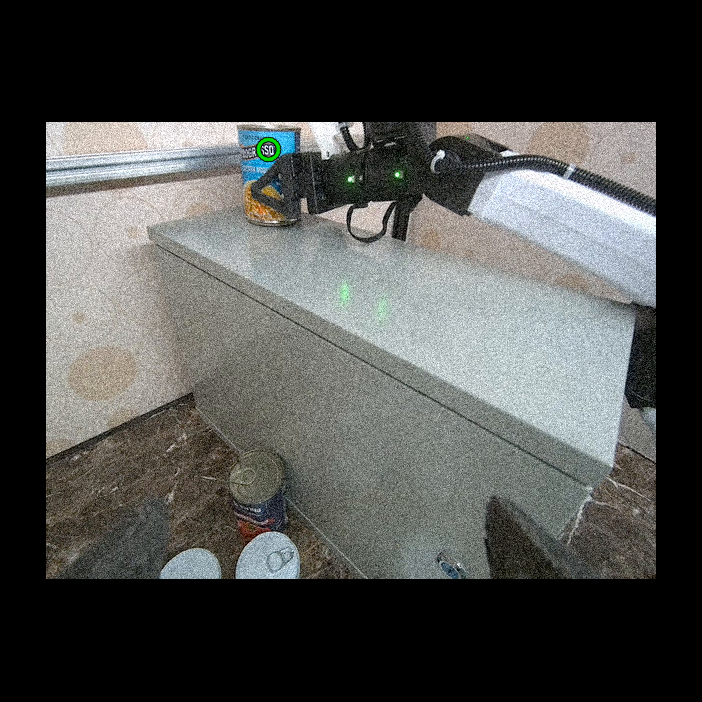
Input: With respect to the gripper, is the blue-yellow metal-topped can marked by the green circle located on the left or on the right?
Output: left
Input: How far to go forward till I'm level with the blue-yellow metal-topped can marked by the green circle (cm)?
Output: about 39.8 cm
